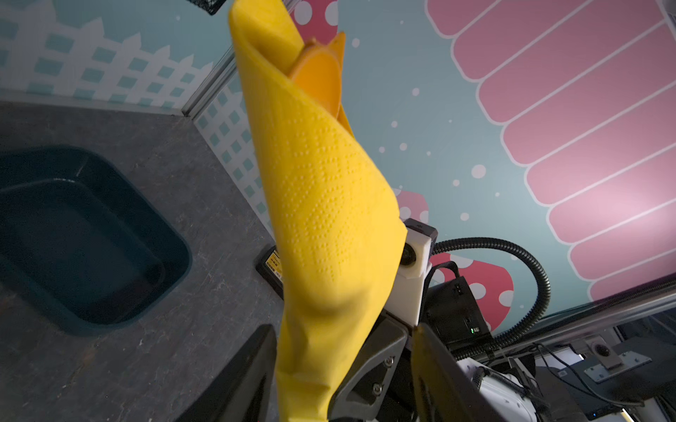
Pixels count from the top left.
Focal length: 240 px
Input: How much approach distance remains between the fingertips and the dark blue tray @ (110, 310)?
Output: Still 18 centimeters.
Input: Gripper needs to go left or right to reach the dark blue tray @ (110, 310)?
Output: The answer is left.
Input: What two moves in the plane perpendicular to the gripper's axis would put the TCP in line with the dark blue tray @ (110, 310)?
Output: It's 33 centimeters left and 19 centimeters down.
